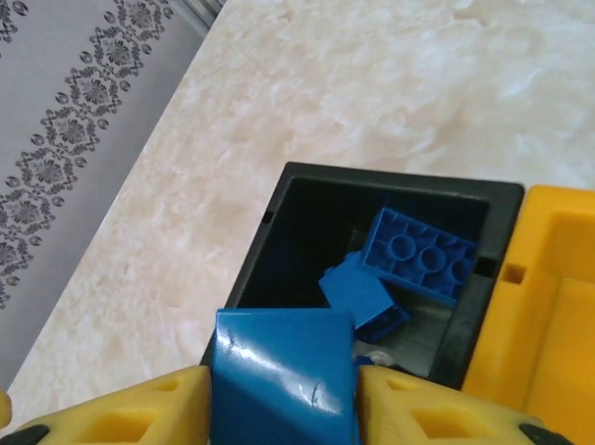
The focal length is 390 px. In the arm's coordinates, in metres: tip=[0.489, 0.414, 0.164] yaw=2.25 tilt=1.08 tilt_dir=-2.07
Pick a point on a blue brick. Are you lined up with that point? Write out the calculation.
Blue brick: at (279, 368)
Going straight down, the gripper lands at: (283, 385)
Offset right in the image ≈ 0.004 m
Offset up in the image ≈ 0.002 m
Image right, in the arm's axes = (cos(yaw), sin(yaw)) = (cos(2.25), sin(2.25)) = (-0.628, 0.778)
Image up, in the arm's axes = (-sin(yaw), cos(yaw)) = (-0.778, -0.628)
Move = offset right × image right + offset up × image up = 0.004 × (-0.628, 0.778) + 0.002 × (-0.778, -0.628) = (-0.004, 0.002) m
Goal = tip + move = (0.489, 0.414) + (-0.004, 0.002) = (0.485, 0.416) m
Length of the move = √((-0.004)² + 0.002²) = 0.004 m
Lined up (within 0.02 m)? 0.004 < 0.02, so yes
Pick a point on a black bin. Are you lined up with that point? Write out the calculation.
Black bin: at (257, 245)
Going straight down, the gripper lands at: (283, 385)
Offset right in the image ≈ -0.061 m
Offset up in the image ≈ 0.084 m
Image right, in the arm's axes = (cos(yaw), sin(yaw)) = (cos(2.25), sin(2.25)) = (-0.628, 0.778)
Image up, in the arm's axes = (-sin(yaw), cos(yaw)) = (-0.778, -0.628)
Move = offset right × image right + offset up × image up = -0.061 × (-0.628, 0.778) + 0.084 × (-0.778, -0.628) = (-0.027, -0.100) m
Goal = tip + move = (0.489, 0.414) + (-0.027, -0.100) = (0.462, 0.314) m
Length of the move = √((-0.027)² + (-0.100)²) = 0.104 m
Lined up (within 0.02 m)? 0.104 ≥ 0.02, so no
